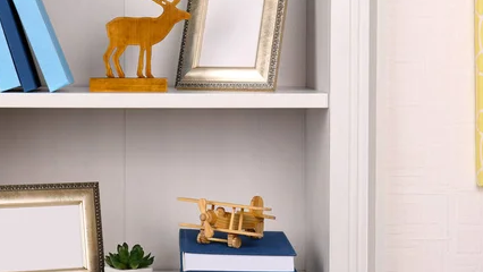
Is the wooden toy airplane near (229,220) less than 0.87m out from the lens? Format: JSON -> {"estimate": false}
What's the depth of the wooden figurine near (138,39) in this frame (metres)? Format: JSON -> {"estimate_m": 1.7}
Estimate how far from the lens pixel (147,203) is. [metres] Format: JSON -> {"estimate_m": 1.8}
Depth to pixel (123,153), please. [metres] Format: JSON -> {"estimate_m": 1.8}
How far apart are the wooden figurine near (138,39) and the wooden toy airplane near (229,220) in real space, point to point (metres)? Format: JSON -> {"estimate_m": 0.3}
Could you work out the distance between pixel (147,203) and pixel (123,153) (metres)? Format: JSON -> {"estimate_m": 0.1}
